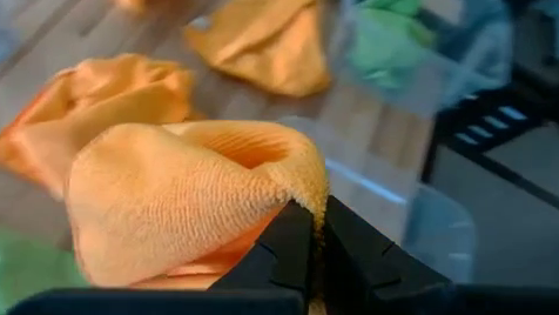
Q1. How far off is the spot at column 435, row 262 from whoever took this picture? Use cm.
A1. 43.7 centimetres

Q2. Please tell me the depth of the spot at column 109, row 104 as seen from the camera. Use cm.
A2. 45.7 centimetres

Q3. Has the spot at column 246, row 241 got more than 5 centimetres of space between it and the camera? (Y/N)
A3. Y

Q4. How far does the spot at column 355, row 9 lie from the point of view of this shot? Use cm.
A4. 50.2 centimetres

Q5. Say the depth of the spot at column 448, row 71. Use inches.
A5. 20.8 inches

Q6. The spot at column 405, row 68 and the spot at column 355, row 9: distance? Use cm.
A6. 12.9 centimetres

